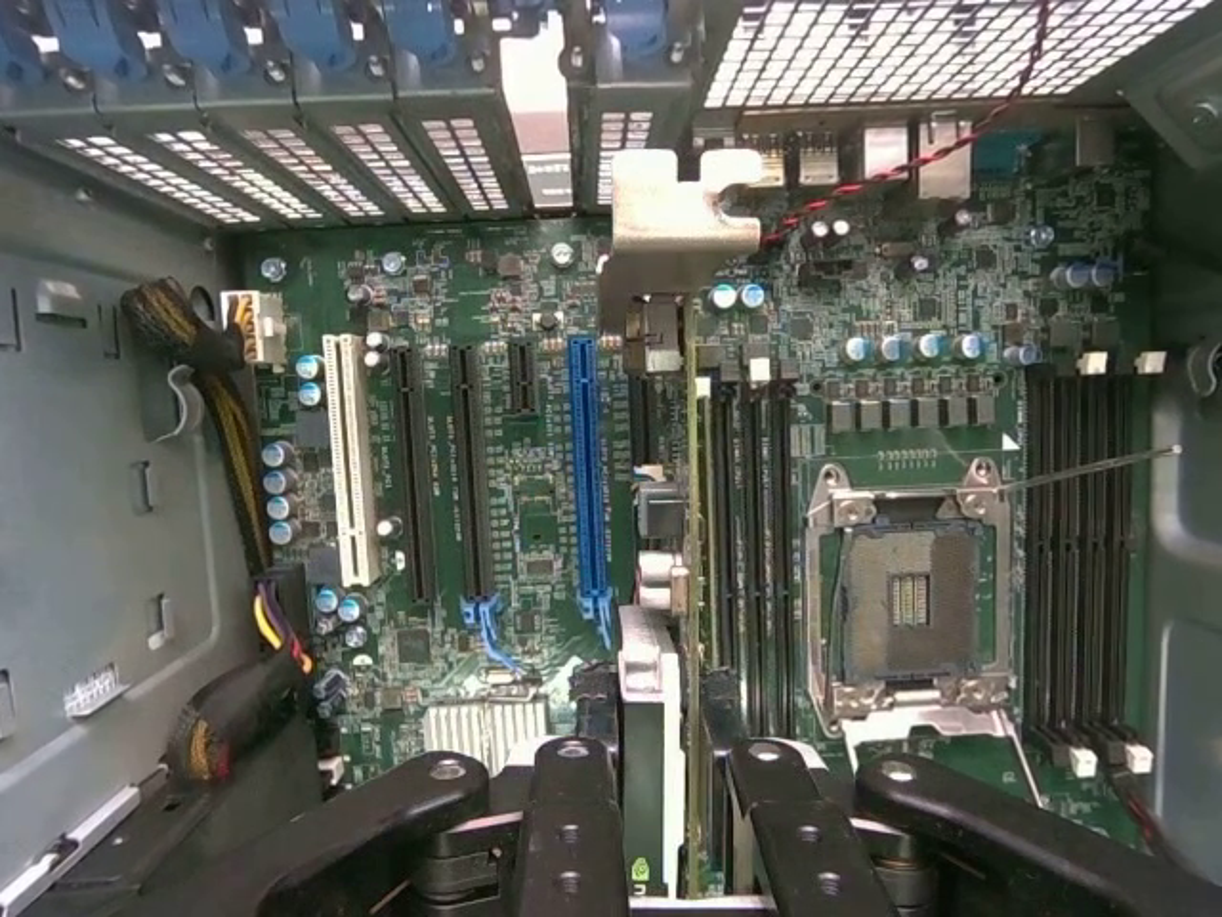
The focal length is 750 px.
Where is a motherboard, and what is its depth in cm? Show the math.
Location: (478, 457)
Endpoints: (264, 452), (1141, 495)
Apparent size = √((1141 - 264)² + (495 - 452)²) = 878 px
True size ≈ 31.8 cm
Distance from the camera = focal length · true size / apparent size = 750 · 31.8 / 878 = 27.2 cm
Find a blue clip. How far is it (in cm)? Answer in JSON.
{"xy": [205, 29], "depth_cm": 13.9}
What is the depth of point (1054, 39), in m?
0.19
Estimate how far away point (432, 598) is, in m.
0.27
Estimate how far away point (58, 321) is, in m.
0.18
